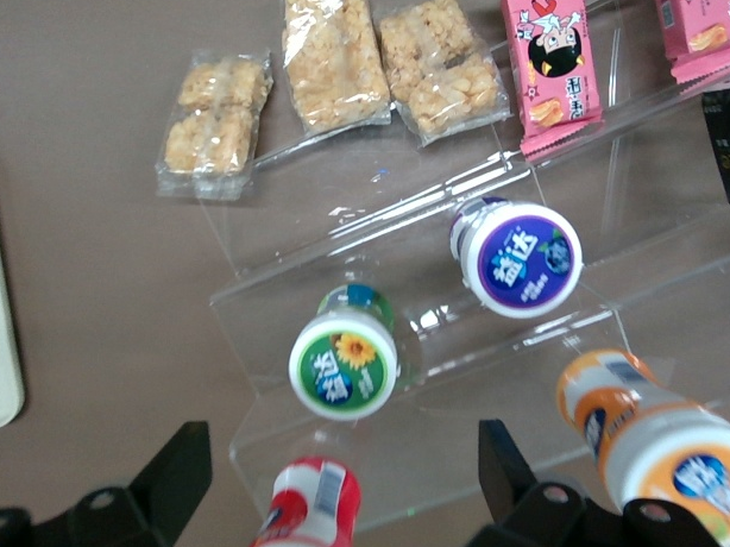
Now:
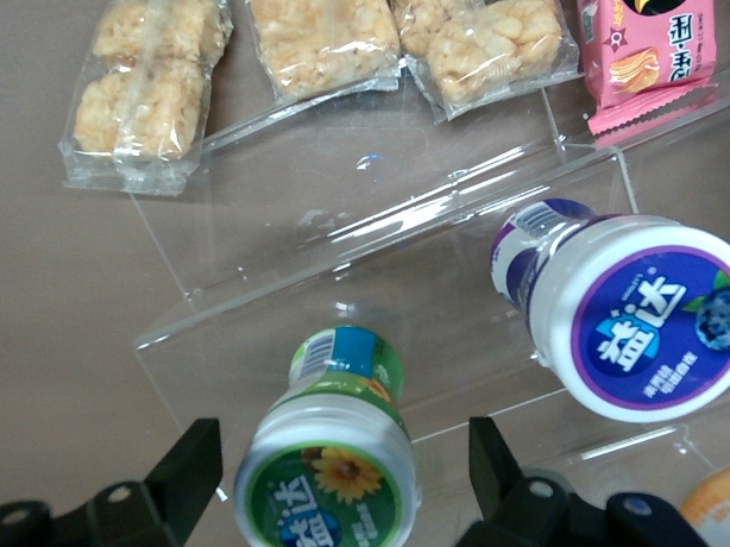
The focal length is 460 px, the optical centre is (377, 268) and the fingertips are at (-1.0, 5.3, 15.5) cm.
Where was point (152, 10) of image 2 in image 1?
[220, 73]
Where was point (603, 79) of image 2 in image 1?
[525, 118]
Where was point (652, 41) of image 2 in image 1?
[555, 93]
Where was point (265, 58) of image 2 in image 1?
[298, 106]
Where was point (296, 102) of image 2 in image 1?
[318, 134]
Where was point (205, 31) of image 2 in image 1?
[255, 86]
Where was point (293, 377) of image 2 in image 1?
[319, 313]
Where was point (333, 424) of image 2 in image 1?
[347, 320]
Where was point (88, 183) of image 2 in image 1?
[173, 192]
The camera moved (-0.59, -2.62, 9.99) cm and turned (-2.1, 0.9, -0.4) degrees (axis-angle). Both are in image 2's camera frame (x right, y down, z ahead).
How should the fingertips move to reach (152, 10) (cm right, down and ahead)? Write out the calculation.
Same point in image 1: (220, 73)
Lens distortion: small
With the camera's turn undone = (220, 73) rotated by (2.1, -0.9, 0.4) degrees = (211, 50)
Parallax in x = 211 − 152 = 59 px
Pixels from centre = 211 − 377 = -166 px
Depth = (focal length × move right − pixels from centre × move ahead) / parallax = (460 × (-0.59) − (-166) × 9.99) / 59 = (-271.4 − (-1658.34)) / 59 = 1386.94 / 59 = 23.5 cm
Right of the camera ≈ -11.7 cm
Down from the camera ≈ -13.3 cm
Offset = (right, down, depth) − fingertips = (-11.7, -13.3, 23.5) − (-1.0, 5.3, 15.5) = (-10.7, -18.6, 8.0) cm
If I closed now, would that point be between the fingertips? no
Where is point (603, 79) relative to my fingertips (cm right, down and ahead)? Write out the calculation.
Same point in image 1: (525, 118)
Lens distortion: small
With the camera's turn undone = (525, 118) rotated by (2.1, -0.9, 0.4) degrees = (520, 101)
Parallax in x = 520 − 603 = -83 px
Pixels from centre = 520 − 377 = 143 px
Depth = (focal length × move right − pixels from centre × move ahead) / parallax = (460 × (-0.59) − 143 × 9.99) / (-83) = (-271.4 − 1428.57) / (-83) = -1699.97 / (-83) = 20.5 cm
Right of the camera = (x − centre x) × depth / focal length = (603 − 377) × 20.5 / 460 = 10.1 cm
Down from the camera = (y − centre y) × depth / focal length = (79 − 268) × 20.5 / 460 = -8.4 cm
Offset = (right, down, depth) − fingertips = (10.1, -8.4, 20.5) − (-1.0, 5.3, 15.5) = (11.1, -13.7, 5.0) cm
If I closed now, would that point be between the fingertips? no
